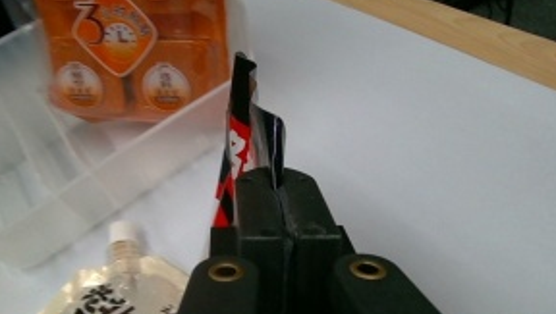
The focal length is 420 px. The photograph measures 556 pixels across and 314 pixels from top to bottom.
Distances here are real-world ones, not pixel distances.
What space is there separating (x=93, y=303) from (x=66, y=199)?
0.07 meters

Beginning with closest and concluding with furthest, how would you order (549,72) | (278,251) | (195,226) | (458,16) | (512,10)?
(278,251) → (195,226) → (549,72) → (458,16) → (512,10)

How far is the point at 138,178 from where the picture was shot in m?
0.28

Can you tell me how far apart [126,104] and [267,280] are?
26.6 cm

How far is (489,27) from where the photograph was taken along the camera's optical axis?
1.295 ft

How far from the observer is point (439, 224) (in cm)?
24.9

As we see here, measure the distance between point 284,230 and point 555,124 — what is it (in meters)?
0.27

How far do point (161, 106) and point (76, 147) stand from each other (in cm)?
9.4

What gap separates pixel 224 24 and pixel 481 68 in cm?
19.4

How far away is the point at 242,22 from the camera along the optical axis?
293 millimetres

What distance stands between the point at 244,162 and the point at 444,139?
18.8cm

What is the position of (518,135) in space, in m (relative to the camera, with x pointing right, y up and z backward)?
(0.152, 0.013, -0.283)

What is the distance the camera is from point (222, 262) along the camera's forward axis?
0.235 ft

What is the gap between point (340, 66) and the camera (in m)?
0.36

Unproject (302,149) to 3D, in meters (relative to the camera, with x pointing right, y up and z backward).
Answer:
(0.016, 0.005, -0.304)

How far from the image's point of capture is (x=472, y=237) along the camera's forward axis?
0.24 metres

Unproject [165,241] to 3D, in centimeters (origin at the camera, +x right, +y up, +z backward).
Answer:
(-7.4, -5.6, -26.7)

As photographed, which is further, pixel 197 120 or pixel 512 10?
pixel 512 10

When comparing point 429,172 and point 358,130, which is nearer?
point 429,172

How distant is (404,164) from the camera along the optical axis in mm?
281

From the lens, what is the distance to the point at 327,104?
331 mm

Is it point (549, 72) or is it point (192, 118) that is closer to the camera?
point (192, 118)

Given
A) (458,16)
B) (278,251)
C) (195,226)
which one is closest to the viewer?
(278,251)
